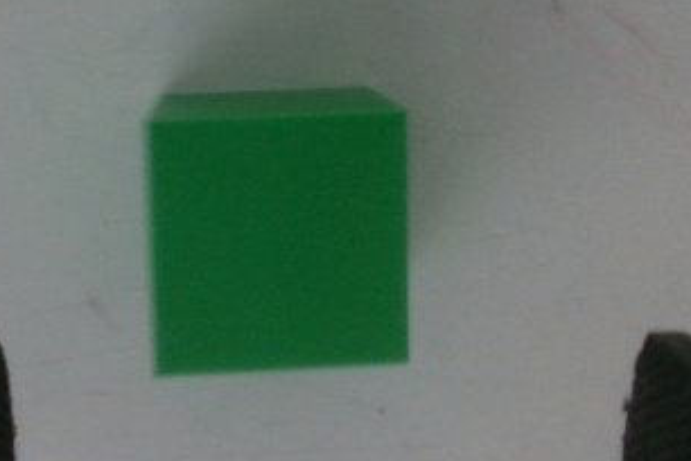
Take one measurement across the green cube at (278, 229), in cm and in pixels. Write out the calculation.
Physical size ≈ 5.1 cm
Edge pixels: (150, 235), (407, 224)
Apparent size = √((407 - 150)² + (235 - 224)²) = 257 px
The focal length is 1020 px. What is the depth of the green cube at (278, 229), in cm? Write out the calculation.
Distance from the camera = focal length × physical size / apparent size = 1020 × 5.1 / 257 = 20.2 cm
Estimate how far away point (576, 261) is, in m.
0.253
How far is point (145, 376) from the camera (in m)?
0.249
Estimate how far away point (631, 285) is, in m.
0.254
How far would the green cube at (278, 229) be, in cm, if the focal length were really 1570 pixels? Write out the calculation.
Distance from the camera = focal length × physical size / apparent size = 1570 × 5.1 / 257 = 31.2 cm
